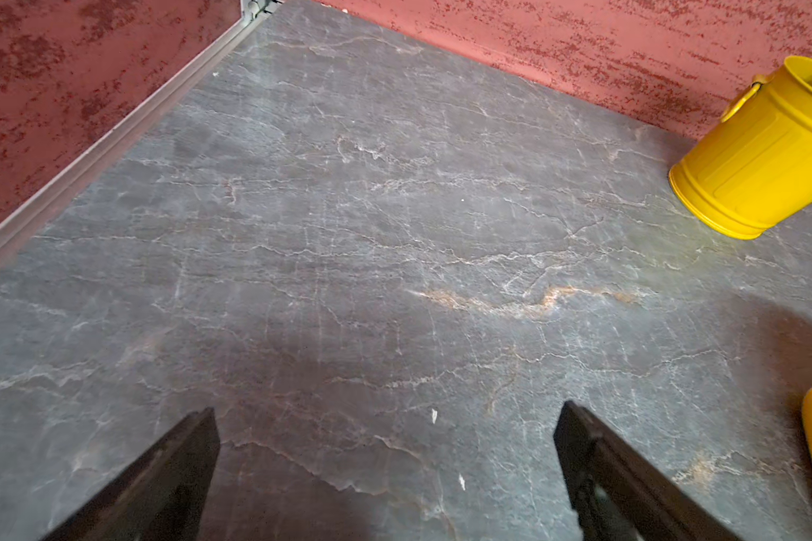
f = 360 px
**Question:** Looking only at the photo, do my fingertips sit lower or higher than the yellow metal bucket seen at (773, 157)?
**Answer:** Lower.

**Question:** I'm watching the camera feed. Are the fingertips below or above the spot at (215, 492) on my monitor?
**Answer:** Above.

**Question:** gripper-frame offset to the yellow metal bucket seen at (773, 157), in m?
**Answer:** 0.305 metres right, 0.005 metres up, 0.211 metres forward.

